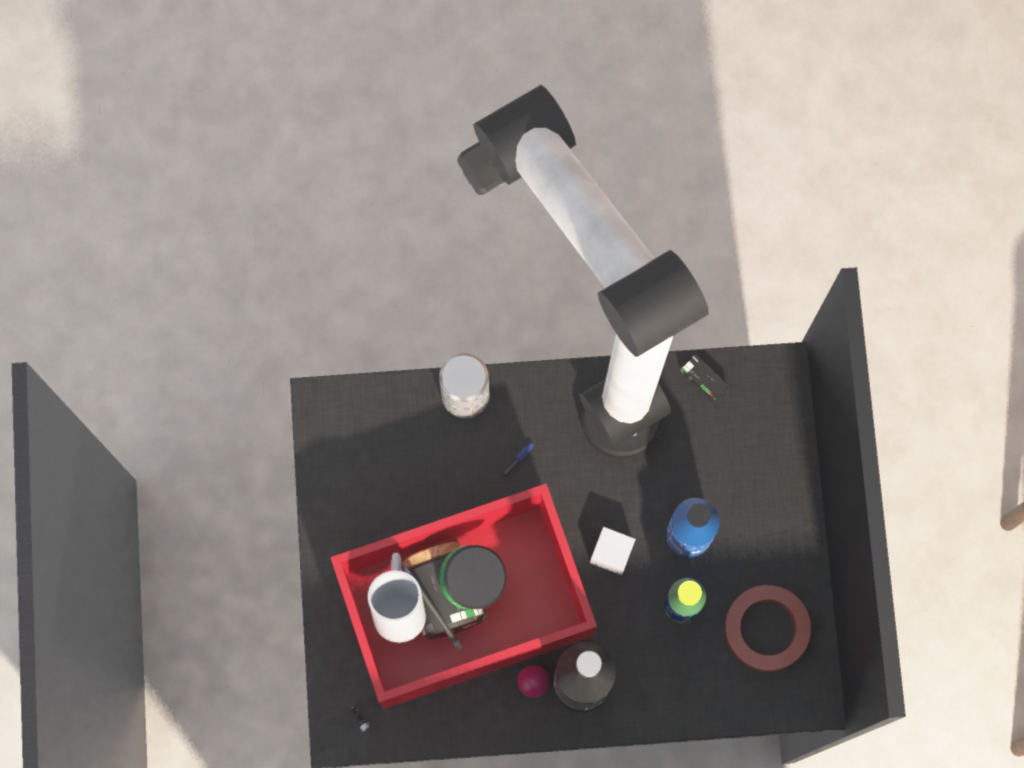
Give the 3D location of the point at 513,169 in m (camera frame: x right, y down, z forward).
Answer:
(0.002, -0.251, 2.679)

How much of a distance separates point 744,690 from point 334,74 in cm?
151.2

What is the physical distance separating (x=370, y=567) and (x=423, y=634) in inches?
5.26

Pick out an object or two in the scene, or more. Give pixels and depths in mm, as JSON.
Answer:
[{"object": "bottle", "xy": [692, 527], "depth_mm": 2991}, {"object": "ball", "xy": [533, 681], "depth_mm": 3058}]

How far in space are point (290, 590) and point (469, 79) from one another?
96.0cm

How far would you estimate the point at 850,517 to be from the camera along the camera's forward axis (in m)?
2.925

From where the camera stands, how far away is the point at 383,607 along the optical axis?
3.040 m

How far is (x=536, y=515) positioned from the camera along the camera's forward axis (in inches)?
123.85

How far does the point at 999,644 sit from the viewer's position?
3.865 metres

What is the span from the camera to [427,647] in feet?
10.194

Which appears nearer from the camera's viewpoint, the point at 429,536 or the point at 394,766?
the point at 429,536

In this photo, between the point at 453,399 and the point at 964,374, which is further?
the point at 964,374

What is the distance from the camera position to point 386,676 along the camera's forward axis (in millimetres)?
3099

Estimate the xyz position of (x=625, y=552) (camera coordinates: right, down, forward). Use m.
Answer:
(0.153, 0.227, 3.092)

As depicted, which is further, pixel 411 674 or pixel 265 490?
pixel 265 490

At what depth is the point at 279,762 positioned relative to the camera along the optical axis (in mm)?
3822

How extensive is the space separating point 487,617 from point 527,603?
0.058 m

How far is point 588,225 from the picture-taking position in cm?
256.6
